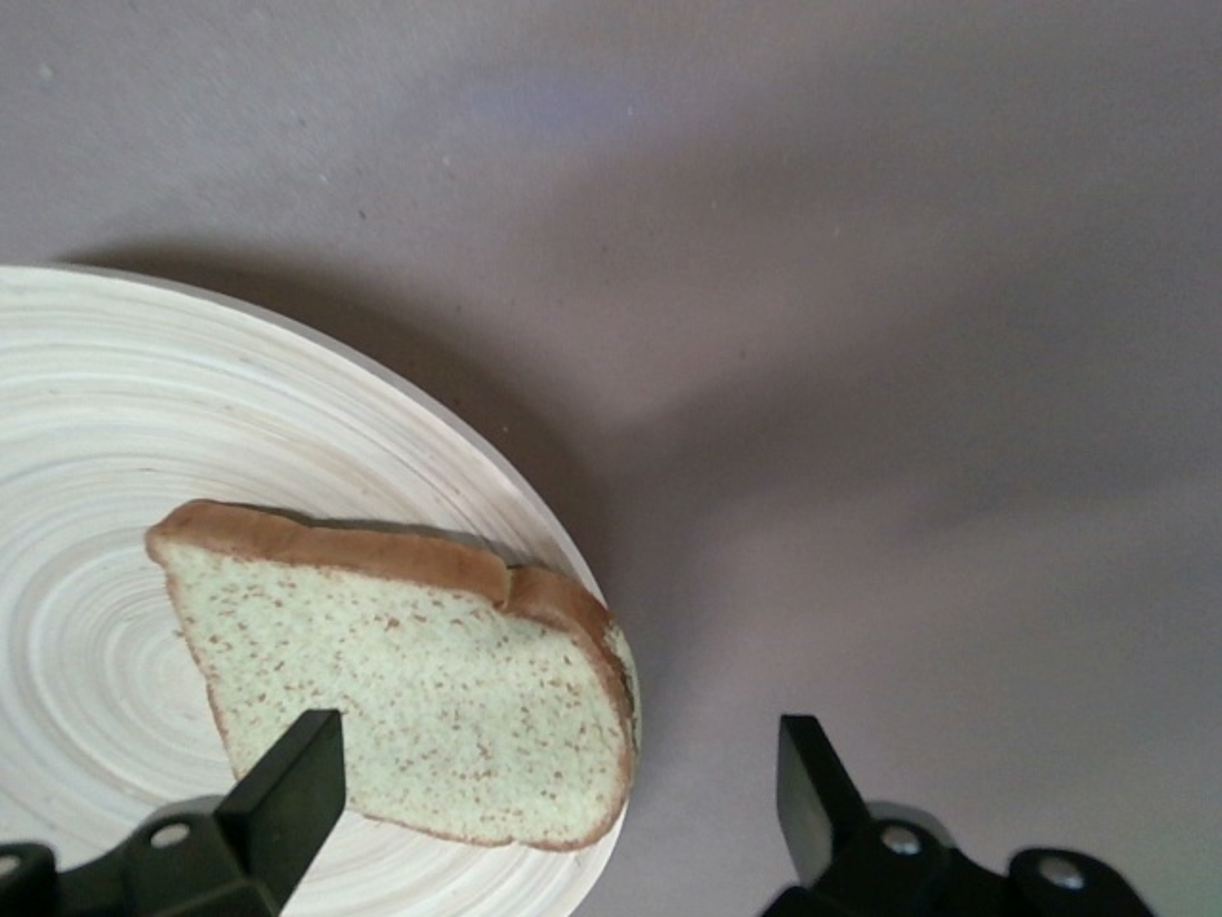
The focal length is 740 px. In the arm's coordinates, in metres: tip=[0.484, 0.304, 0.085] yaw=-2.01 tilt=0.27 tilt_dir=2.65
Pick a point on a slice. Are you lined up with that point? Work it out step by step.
Slice: at (411, 688)
Where the gripper would land: (574, 649)
Gap right in the picture ≈ -0.049 m
Gap up in the picture ≈ -0.023 m
Picture right, in the arm's axes = (cos(yaw), sin(yaw)) = (cos(-2.01), sin(-2.01)) = (-0.425, -0.905)
Picture up, in the arm's axes = (-sin(yaw), cos(yaw)) = (0.905, -0.425)
Move = gap right * picture right + gap up * picture up = -0.049 * (-0.425, -0.905) + (-0.023) * (0.905, -0.425) = (0.000, 0.054) m
Target = tip + move = (0.484, 0.304) + (0.000, 0.054) = (0.484, 0.358) m
Length of the move = sqrt(0.000^2 + 0.054^2) = 0.054 m
Lined up (within 0.02 m)? 0.054 >= 0.02, so no
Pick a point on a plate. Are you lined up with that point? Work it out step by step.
Plate: at (115, 497)
Where the gripper would land: (574, 649)
Gap right in the picture ≈ -0.139 m
Gap up in the picture ≈ 0.025 m
Picture right, in the arm's axes = (cos(yaw), sin(yaw)) = (cos(-2.01), sin(-2.01)) = (-0.425, -0.905)
Picture up, in the arm's axes = (-sin(yaw), cos(yaw)) = (0.905, -0.425)
Move = gap right * picture right + gap up * picture up = -0.139 * (-0.425, -0.905) + 0.025 * (0.905, -0.425) = (0.082, 0.115) m
Target = tip + move = (0.484, 0.304) + (0.082, 0.115) = (0.566, 0.419) m
Length of the move = sqrt(0.082^2 + 0.115^2) = 0.141 m
Lined up (within 0.02 m)? 0.141 >= 0.02, so no
